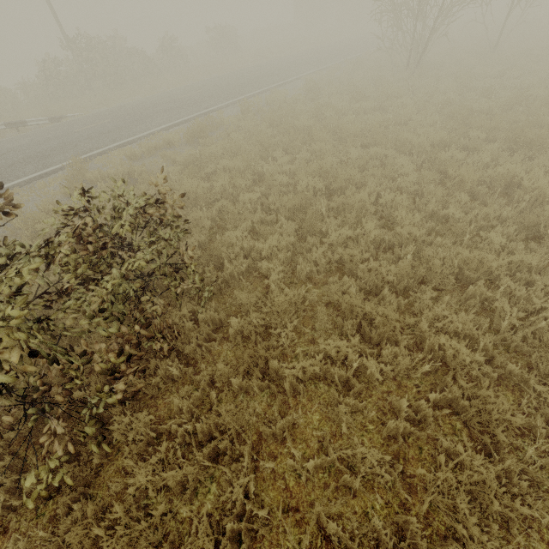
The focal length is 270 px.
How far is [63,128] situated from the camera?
1352cm

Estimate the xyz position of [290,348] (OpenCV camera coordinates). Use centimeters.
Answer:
(22, 103, 381)

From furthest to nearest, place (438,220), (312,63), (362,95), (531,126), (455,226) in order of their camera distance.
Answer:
(312,63) → (362,95) → (531,126) → (438,220) → (455,226)

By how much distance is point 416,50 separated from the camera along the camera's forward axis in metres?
13.9

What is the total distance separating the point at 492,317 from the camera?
4059 millimetres

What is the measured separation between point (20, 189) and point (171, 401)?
9785mm

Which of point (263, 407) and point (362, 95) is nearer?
point (263, 407)

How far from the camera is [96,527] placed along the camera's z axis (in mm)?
2371

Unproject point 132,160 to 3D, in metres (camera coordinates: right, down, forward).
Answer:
(-5.16, -4.13, 9.97)

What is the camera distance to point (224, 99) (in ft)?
47.9

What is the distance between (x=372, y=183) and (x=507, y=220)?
2.78 meters

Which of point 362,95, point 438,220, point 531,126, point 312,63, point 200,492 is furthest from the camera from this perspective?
point 312,63

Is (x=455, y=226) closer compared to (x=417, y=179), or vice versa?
(x=455, y=226)

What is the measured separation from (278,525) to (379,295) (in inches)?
124

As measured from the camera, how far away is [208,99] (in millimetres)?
14922

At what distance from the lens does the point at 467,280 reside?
4.51 m

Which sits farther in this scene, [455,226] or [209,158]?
[209,158]

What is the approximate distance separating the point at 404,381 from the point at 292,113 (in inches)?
434

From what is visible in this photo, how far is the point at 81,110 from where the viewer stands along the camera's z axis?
17.4 m

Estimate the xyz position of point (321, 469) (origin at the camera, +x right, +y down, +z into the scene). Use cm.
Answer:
(51, 214, 300)

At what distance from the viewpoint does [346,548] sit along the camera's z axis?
255 centimetres

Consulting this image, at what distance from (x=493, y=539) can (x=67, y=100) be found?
2699 cm
